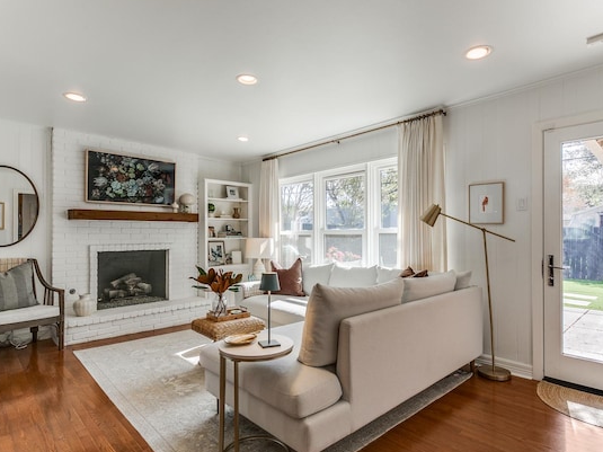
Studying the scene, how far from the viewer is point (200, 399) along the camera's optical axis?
2.64m

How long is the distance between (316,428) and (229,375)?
2.25ft

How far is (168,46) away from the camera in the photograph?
2.42 m

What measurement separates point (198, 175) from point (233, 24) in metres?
3.91

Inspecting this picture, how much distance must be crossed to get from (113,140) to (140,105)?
1575 mm

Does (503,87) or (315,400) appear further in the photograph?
(503,87)

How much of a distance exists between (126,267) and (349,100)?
152 inches

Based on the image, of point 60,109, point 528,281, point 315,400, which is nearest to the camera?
point 315,400

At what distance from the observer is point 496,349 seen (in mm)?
3219

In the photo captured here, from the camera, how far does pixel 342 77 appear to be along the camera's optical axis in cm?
287

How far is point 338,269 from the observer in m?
4.24

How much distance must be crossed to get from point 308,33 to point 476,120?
1988mm

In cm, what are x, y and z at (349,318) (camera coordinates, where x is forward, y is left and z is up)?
(197, -27, -52)

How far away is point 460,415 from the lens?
2.38 meters

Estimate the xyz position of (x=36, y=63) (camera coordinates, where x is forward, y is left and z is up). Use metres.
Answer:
(2.66, 1.94, 1.19)

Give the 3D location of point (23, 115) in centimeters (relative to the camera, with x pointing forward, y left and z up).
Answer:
(389, 299, 119)

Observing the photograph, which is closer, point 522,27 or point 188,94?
point 522,27

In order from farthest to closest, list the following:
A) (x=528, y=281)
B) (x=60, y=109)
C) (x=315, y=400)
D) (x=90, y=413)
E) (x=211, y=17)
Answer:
(x=60, y=109), (x=528, y=281), (x=90, y=413), (x=211, y=17), (x=315, y=400)

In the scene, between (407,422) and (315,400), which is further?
(407,422)

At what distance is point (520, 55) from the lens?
8.24 ft

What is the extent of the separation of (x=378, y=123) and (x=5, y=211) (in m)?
4.35

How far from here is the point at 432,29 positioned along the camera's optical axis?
220cm

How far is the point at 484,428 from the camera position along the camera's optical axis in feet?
7.25
